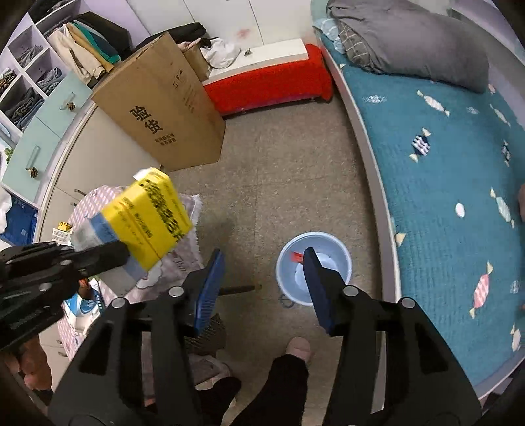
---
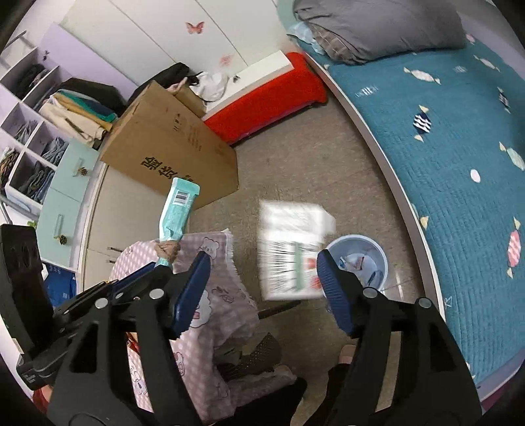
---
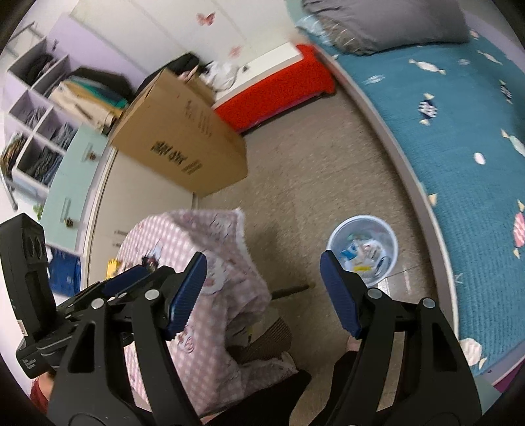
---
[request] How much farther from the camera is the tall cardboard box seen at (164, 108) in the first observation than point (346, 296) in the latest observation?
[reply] 788 mm.
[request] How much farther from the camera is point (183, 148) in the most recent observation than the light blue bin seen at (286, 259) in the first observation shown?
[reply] 356 mm.
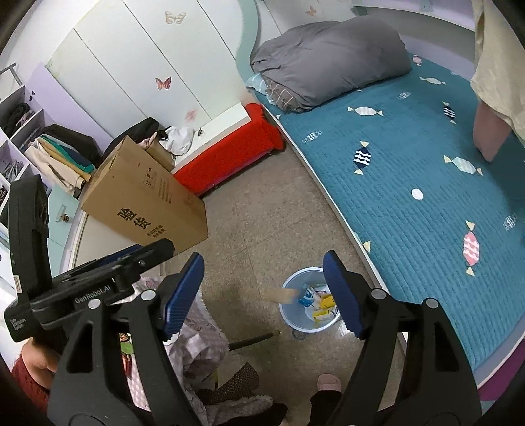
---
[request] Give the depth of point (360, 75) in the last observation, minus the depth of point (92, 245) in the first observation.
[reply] 691 mm.
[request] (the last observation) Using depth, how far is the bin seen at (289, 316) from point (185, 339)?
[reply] About 444 mm.
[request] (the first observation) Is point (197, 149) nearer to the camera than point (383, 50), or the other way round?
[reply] Point (383, 50).
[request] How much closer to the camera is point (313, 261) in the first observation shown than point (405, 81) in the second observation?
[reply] 442 mm.
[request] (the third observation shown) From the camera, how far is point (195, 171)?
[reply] About 1249 mm.
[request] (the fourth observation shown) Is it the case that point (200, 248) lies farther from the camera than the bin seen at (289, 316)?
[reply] Yep.
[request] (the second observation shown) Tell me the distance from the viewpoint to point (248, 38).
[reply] About 1051 mm.
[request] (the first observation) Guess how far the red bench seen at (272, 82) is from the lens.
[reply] About 1094 mm.
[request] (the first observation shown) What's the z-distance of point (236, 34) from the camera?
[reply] About 1049 mm.
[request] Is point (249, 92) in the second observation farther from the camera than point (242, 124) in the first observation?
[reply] Nope.
